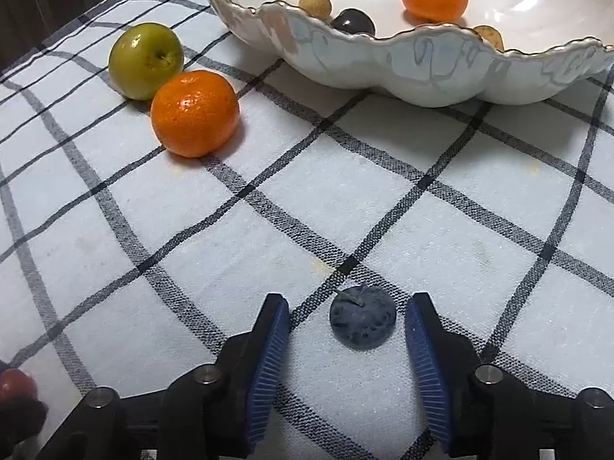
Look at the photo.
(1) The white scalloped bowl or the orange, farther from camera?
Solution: Probably the orange.
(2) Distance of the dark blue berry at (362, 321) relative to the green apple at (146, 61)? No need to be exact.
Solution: About 18 cm, straight-line.
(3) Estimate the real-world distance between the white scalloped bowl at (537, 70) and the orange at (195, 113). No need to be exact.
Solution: About 15 cm.
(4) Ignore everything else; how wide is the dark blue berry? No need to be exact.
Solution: It's about 2 cm across.
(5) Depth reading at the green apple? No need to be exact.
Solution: Around 18 cm.
